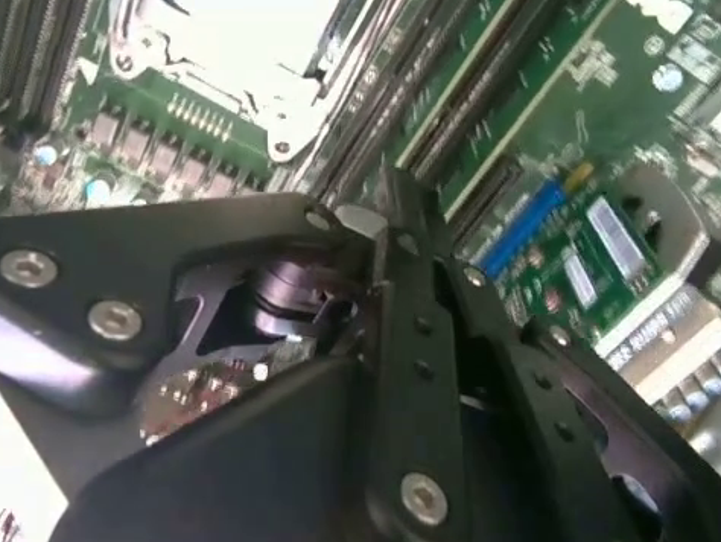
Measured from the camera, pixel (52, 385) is 7.0 centimeters away.
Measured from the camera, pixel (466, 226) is 21.4 centimeters away.
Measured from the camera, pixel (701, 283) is 14.5 centimeters away.
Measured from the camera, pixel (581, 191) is 18.8 centimeters away.
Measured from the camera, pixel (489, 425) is 9.3 centimeters away.
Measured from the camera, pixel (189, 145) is 20.2 centimeters away.
